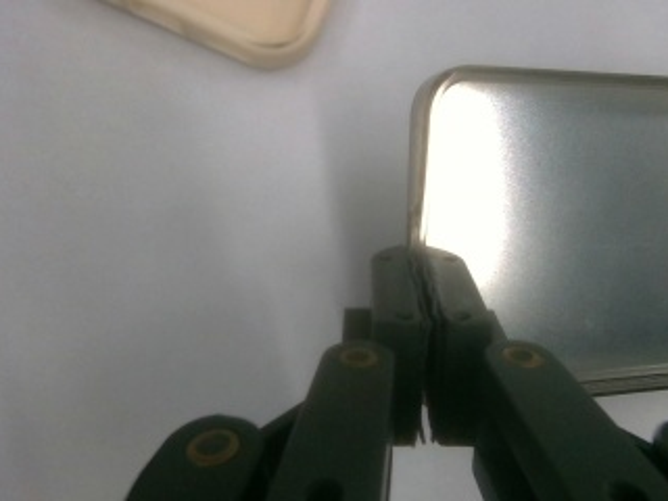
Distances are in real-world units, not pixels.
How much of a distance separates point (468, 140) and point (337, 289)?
6.3 cm

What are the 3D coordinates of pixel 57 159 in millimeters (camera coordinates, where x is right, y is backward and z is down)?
(-76, -131, -25)

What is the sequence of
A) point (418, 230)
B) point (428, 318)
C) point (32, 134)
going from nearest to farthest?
point (428, 318) < point (418, 230) < point (32, 134)

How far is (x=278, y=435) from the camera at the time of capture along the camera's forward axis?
0.206 ft

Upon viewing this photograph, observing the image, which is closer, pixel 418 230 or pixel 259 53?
pixel 418 230

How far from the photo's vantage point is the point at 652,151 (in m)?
0.101

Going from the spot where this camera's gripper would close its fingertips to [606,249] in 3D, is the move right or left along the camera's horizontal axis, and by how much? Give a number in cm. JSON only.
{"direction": "right", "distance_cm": 5.1}

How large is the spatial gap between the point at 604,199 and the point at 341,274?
0.075 m

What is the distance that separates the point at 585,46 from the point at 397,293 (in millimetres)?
125

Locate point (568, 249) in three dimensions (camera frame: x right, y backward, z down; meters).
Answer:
(0.058, -0.108, 0.000)

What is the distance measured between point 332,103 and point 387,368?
0.095 metres

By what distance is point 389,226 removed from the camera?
14.1 cm

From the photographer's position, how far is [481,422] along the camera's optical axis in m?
0.073

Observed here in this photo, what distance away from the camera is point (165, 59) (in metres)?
0.133

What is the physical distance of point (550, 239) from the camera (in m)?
0.107

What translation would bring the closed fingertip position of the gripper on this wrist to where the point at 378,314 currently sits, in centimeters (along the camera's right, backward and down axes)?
(-1.0, 3.4, 0.4)

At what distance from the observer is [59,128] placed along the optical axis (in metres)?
0.131

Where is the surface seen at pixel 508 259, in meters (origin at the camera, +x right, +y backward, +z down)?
(0.043, -0.108, 0.002)

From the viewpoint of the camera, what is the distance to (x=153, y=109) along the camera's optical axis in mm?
133

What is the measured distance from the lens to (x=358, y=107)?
0.458 ft

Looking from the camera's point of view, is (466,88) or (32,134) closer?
(466,88)

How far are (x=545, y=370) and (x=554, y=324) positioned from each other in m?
0.058

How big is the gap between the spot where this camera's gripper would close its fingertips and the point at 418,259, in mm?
14

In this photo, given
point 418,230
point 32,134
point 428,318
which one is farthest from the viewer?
point 32,134

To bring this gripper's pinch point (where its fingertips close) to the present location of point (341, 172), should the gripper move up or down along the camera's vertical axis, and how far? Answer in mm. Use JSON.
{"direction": "up", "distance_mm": 30}

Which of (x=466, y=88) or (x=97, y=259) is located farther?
(x=97, y=259)
